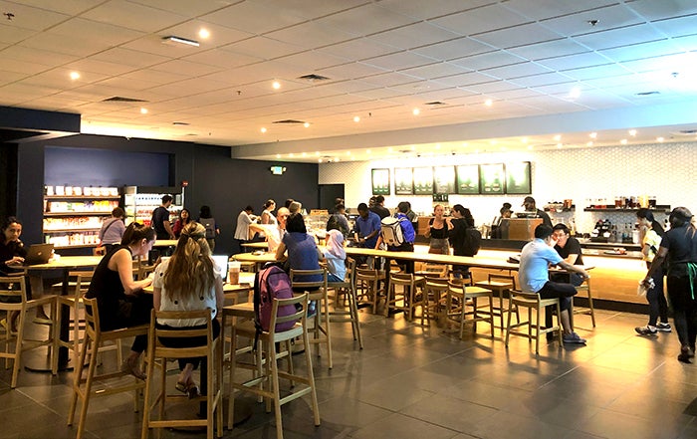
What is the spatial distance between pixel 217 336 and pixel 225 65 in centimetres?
332

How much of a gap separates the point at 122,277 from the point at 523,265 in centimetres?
427

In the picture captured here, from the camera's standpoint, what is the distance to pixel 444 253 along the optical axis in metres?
8.62

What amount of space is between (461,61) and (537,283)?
2600 mm

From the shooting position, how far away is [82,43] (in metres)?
5.38

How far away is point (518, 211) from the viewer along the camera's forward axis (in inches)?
515

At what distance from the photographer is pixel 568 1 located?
4180mm

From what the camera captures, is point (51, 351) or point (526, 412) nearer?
point (526, 412)

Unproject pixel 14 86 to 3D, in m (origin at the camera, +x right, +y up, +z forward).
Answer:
(-4.46, 1.78, 7.46)

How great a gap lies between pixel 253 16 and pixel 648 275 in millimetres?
4914

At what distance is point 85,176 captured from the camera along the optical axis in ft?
42.8

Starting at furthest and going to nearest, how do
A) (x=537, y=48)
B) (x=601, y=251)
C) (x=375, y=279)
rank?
(x=601, y=251) → (x=375, y=279) → (x=537, y=48)

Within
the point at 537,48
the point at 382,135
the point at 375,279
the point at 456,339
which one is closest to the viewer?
the point at 537,48

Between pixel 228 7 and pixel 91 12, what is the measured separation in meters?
1.15

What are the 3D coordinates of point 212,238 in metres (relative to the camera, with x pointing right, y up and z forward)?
(-3.25, -0.45, 13.34)

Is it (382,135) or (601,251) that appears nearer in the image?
(601,251)

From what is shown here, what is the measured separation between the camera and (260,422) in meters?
4.20

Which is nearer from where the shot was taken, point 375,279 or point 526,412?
point 526,412

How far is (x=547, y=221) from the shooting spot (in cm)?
1024

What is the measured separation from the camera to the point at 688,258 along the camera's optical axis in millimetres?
5707

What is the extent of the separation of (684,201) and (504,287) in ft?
19.7

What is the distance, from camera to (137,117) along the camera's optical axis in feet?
33.5

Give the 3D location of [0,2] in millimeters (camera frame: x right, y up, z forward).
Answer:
(-2704, 1686, 4340)
